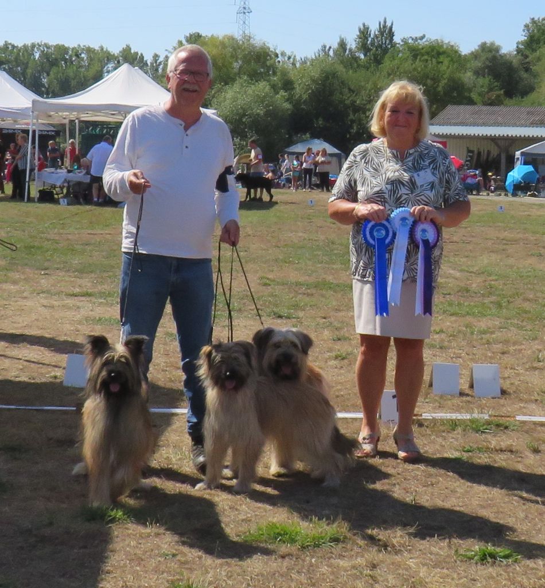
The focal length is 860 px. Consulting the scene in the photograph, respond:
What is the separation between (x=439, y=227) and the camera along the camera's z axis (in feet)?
14.1

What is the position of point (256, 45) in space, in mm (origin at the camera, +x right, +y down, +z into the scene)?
(-1237, -19461, 67125)

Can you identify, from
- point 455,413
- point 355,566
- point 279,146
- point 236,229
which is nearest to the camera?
point 355,566

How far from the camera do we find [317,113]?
55375 millimetres

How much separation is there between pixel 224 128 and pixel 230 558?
2.03 m

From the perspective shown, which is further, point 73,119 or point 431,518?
point 73,119

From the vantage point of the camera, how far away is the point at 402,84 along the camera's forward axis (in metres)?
4.32

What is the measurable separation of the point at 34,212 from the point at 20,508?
1625 centimetres

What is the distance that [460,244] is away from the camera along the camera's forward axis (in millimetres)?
15797

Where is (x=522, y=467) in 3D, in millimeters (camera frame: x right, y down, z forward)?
(1330, 921, 4555)

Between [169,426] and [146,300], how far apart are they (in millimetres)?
1218

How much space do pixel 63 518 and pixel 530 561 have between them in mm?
1934

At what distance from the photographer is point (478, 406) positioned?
5664mm

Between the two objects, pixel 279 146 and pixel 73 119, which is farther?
pixel 279 146

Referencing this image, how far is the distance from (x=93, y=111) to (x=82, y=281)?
11504mm

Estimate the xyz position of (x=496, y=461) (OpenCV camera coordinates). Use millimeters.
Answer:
(1210, 906, 4621)

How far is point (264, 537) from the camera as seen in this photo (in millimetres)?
3502

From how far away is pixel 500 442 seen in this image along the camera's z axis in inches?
194

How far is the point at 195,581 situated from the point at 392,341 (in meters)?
4.76

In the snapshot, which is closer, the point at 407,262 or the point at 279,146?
the point at 407,262

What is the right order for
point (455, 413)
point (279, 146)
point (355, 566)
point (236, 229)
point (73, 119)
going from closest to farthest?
1. point (355, 566)
2. point (236, 229)
3. point (455, 413)
4. point (73, 119)
5. point (279, 146)

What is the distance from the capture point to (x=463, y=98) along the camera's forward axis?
72.5 m

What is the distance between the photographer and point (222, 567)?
10.6 feet
